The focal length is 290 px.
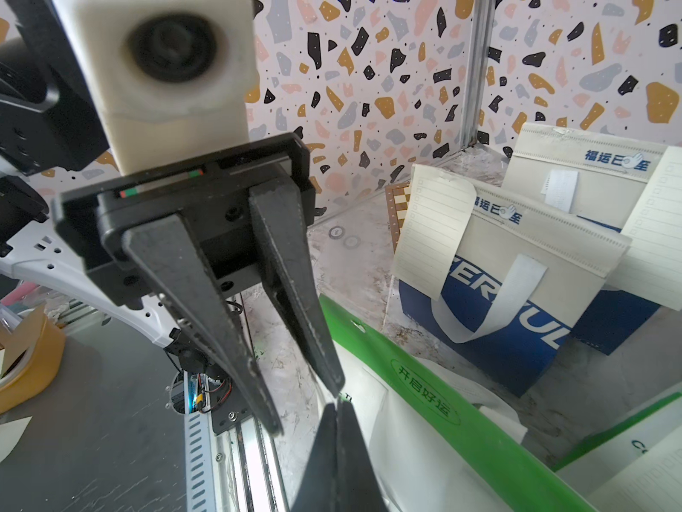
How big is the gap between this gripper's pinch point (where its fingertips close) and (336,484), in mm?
32

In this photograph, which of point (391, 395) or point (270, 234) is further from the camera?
point (391, 395)

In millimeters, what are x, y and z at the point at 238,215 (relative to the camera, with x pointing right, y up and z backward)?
(-44, 16, -121)

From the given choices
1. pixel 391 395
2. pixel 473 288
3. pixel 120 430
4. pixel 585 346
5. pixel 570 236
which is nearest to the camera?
pixel 391 395

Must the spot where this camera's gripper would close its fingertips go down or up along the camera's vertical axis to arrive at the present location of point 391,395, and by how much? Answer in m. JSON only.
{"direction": "down", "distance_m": 0.043}

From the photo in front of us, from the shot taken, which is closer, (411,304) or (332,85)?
(411,304)

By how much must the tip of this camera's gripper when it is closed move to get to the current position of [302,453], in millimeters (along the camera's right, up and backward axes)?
(-54, -207, -307)

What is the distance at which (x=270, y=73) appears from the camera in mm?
558

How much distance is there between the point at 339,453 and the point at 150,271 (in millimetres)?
78

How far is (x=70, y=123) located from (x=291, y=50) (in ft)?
1.658

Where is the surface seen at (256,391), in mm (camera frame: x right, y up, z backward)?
(-28, -41, -93)

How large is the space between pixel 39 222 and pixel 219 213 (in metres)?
0.360

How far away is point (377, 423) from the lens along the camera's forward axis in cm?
21.5

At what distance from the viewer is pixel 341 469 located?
6.6 cm

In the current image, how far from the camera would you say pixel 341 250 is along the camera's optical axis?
25.08 inches

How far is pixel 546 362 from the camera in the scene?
0.289m

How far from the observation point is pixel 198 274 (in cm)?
9.8

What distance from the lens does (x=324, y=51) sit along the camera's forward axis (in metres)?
0.574

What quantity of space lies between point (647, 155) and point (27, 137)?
48.4 centimetres

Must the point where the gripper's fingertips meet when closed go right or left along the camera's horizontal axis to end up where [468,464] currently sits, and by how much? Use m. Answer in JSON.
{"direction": "right", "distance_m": 0.074}

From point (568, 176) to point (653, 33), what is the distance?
330 millimetres

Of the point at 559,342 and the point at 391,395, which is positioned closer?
the point at 391,395

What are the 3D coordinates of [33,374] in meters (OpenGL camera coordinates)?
(-0.562, -0.202, -0.519)

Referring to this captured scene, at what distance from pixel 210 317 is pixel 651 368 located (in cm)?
55.6

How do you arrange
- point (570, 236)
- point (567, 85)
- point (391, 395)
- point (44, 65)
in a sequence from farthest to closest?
point (567, 85)
point (570, 236)
point (391, 395)
point (44, 65)

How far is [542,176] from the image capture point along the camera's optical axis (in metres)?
0.341

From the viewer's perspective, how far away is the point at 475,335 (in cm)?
32.3
